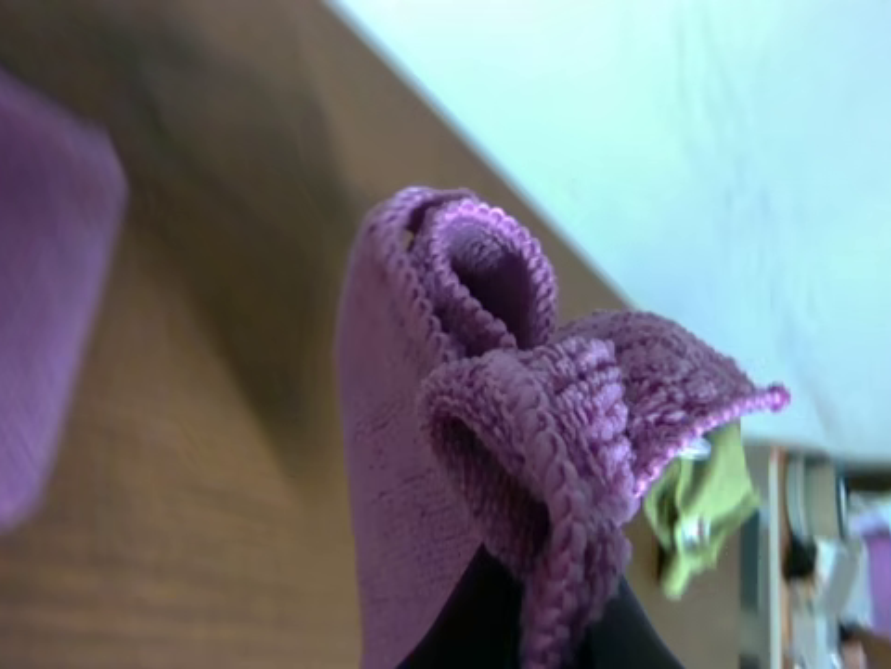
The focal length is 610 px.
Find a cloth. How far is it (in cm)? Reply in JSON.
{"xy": [32, 177], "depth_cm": 18.9}
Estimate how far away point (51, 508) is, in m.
0.192
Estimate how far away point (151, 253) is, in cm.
22.5
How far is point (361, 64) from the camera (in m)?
0.325
